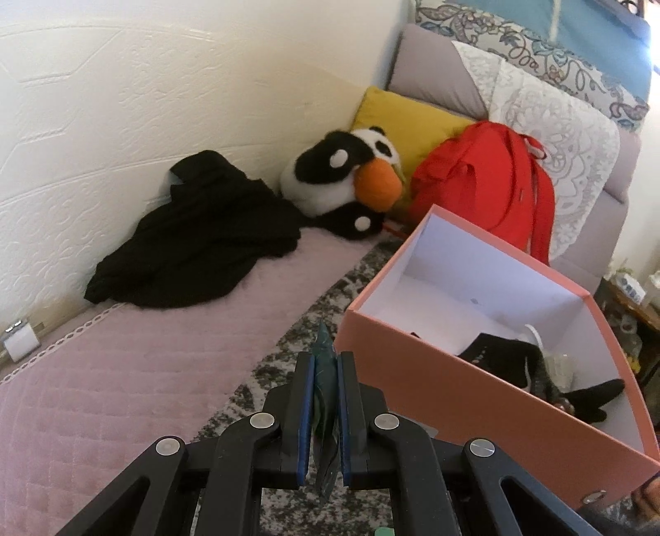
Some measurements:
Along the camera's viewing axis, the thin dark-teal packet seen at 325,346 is 10.7 cm out.
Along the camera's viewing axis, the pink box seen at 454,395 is 15.9 cm out.
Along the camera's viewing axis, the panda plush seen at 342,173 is 49.4 cm out.
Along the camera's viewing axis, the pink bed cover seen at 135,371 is 22.4 cm out.
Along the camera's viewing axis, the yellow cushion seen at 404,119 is 66.1 cm out.
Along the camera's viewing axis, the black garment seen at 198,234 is 36.5 cm out.
